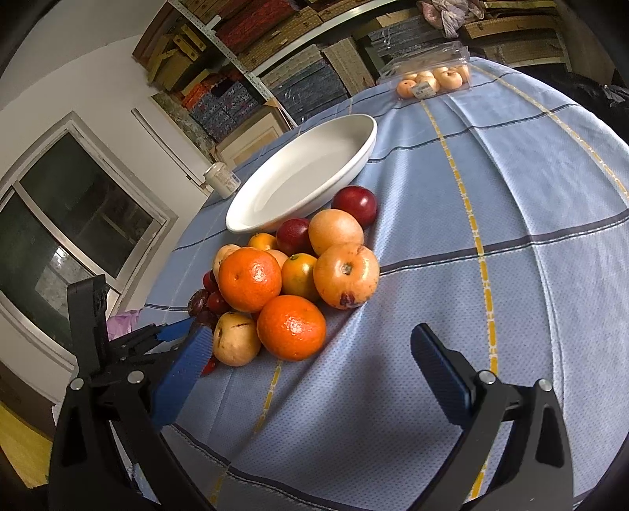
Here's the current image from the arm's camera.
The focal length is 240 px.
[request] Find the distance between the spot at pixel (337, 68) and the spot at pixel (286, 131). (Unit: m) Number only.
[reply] 0.496
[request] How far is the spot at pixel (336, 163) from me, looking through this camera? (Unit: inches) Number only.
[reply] 12.6
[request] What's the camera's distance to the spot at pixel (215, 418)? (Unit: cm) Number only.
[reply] 17.1
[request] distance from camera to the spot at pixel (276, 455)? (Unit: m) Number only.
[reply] 0.120
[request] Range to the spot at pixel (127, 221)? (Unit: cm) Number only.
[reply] 125.6
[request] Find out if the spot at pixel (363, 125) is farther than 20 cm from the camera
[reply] yes
